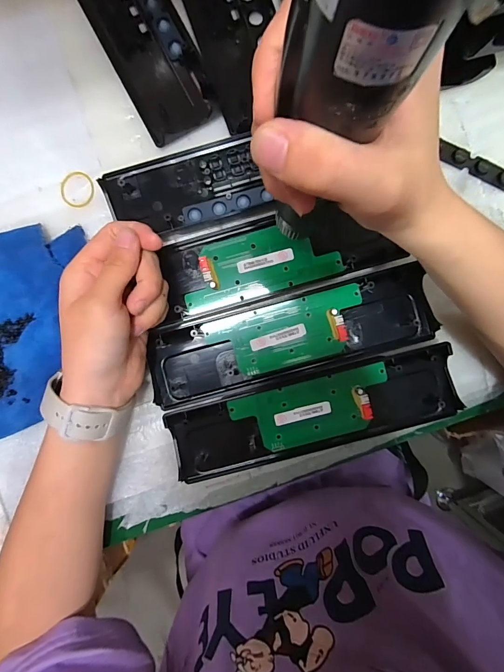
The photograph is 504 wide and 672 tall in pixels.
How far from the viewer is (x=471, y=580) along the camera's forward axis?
0.215 m

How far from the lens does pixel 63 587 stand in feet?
0.859

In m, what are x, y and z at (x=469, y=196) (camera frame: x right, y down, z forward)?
(0.192, -0.123, 0.308)

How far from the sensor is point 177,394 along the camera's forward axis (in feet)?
1.006

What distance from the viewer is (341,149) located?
118 millimetres

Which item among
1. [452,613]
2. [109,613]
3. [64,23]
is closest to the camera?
[452,613]

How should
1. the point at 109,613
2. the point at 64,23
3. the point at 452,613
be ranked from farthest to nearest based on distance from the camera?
the point at 109,613, the point at 64,23, the point at 452,613

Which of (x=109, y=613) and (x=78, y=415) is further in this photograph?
(x=109, y=613)

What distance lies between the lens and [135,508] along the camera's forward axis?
12.54 inches

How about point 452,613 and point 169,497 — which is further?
point 169,497

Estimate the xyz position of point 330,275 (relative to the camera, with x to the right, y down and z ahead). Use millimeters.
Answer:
(68, -52, 299)

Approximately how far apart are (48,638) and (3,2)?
20.51 inches

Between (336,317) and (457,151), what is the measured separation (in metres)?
0.178

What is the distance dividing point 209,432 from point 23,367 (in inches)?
6.90

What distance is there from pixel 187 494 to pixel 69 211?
27.5cm

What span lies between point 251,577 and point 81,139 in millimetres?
392

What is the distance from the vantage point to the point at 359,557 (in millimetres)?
246

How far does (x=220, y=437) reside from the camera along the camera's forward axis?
0.310 metres

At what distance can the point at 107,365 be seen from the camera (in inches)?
8.82

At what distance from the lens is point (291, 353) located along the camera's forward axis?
30.2cm

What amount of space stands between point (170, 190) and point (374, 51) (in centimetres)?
25.4

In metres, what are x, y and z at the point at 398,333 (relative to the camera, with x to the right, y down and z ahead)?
(0.128, -0.002, 0.305)
